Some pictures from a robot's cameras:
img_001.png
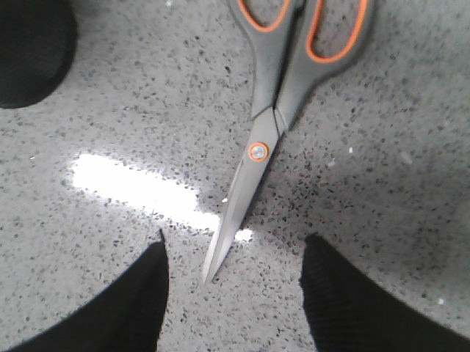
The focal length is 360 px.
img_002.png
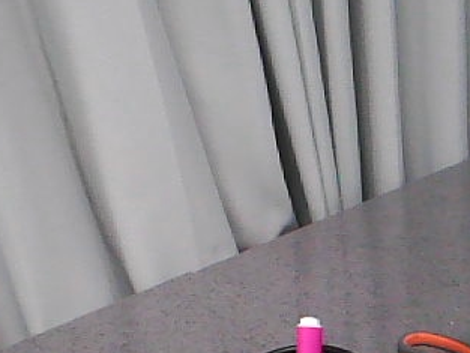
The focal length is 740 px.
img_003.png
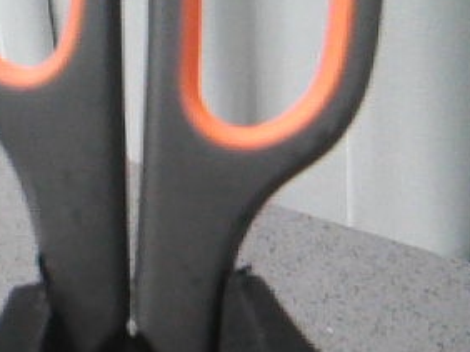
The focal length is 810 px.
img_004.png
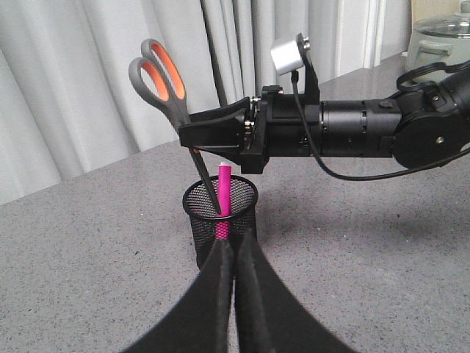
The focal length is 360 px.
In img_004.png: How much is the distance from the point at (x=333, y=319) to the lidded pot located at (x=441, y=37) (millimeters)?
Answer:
714
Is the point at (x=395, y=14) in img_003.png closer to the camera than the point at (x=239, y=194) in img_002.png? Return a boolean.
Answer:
True
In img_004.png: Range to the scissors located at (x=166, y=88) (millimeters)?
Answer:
324
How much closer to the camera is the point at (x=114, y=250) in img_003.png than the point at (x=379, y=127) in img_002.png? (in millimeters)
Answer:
804
